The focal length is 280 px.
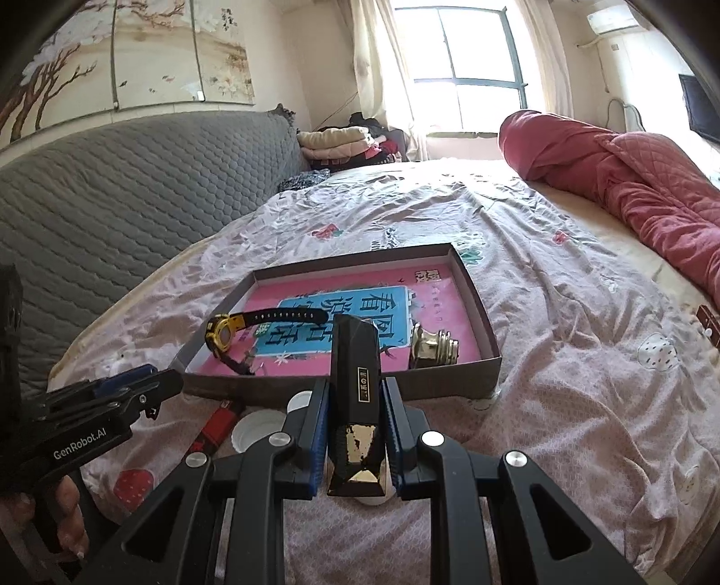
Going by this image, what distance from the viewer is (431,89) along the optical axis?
2.619 metres

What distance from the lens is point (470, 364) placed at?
16.8cm

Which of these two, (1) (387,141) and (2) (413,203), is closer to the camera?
(2) (413,203)

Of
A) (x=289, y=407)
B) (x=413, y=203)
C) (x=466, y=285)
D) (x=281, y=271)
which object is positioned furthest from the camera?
(x=413, y=203)

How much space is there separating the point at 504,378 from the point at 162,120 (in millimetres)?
1218

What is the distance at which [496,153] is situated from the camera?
7.855ft

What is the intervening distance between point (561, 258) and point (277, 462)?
45.8 centimetres

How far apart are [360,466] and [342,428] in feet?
0.052

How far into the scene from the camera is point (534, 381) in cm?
17.0

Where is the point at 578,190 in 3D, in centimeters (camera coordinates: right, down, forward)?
(73.5, -36.4, 67.5)

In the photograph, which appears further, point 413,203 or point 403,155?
point 403,155

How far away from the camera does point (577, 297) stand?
245mm

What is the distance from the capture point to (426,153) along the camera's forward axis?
2481 millimetres

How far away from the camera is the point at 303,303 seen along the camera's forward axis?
35.0 centimetres

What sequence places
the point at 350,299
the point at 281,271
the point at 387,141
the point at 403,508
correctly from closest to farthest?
the point at 403,508 → the point at 350,299 → the point at 281,271 → the point at 387,141

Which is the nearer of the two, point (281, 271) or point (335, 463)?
point (335, 463)

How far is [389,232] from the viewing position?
1.778 ft

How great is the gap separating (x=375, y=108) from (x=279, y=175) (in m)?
1.554

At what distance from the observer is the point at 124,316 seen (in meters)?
0.399

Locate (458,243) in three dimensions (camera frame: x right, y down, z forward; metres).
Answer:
(0.169, -0.086, 0.450)

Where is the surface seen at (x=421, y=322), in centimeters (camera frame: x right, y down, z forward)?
(6.1, 3.0, 26.9)

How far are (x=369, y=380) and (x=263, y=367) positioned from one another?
0.584 ft

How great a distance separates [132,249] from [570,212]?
118.7 cm
